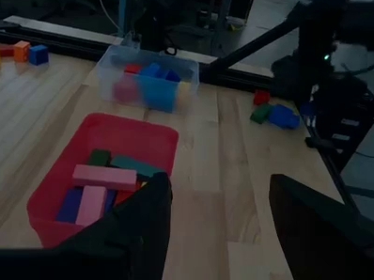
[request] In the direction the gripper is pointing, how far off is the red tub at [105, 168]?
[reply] 0.250 metres from the fingertips.
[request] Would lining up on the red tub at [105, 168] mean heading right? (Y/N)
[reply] N.
